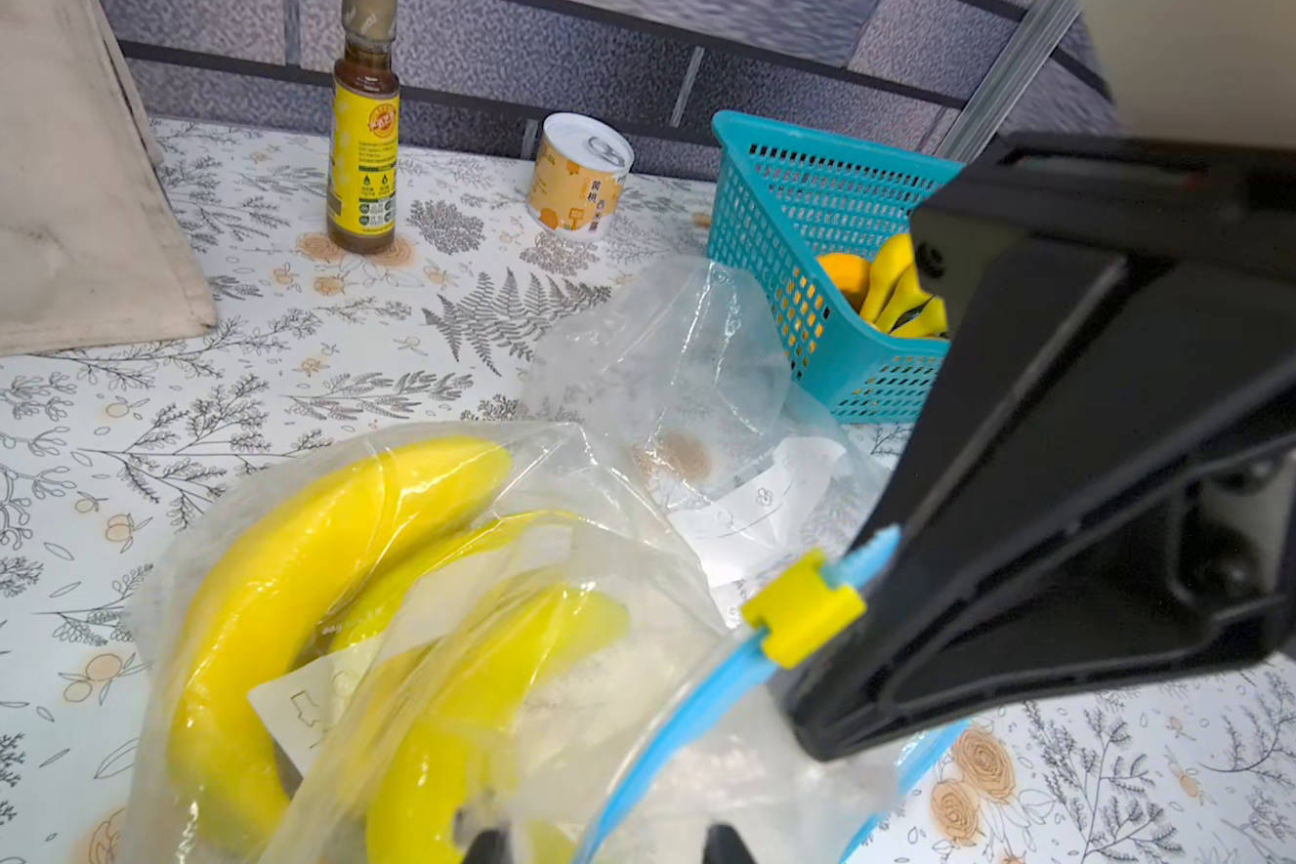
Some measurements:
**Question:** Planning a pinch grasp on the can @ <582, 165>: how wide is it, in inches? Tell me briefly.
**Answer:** Something like 2.8 inches.

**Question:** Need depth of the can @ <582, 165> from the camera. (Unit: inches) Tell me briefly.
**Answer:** Approximately 19.7 inches.

